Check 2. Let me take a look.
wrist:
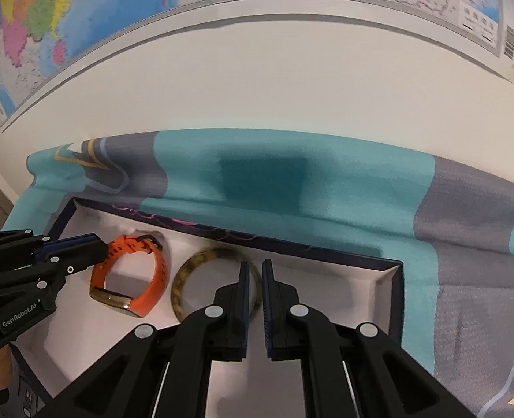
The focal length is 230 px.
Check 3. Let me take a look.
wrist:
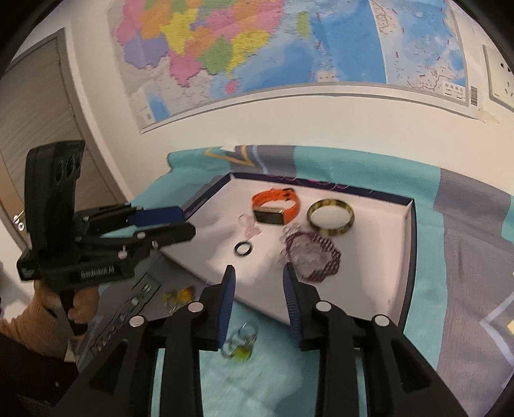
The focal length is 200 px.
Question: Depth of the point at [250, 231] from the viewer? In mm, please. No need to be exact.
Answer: 259

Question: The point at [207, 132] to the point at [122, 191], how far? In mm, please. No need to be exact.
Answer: 1165

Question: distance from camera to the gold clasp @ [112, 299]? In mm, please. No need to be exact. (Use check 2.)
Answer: 120

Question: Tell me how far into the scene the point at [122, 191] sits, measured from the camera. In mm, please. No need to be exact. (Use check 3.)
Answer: 1203

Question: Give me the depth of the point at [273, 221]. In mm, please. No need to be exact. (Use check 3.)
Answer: 252

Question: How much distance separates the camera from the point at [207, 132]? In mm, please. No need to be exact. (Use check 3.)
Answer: 440

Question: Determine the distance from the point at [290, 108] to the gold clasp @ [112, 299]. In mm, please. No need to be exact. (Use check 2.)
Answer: 190

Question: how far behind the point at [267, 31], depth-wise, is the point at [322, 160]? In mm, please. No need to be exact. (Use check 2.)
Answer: 51

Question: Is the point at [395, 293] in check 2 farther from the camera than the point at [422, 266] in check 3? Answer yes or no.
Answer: No

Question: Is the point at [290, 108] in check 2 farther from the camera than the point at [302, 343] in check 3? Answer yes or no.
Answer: Yes

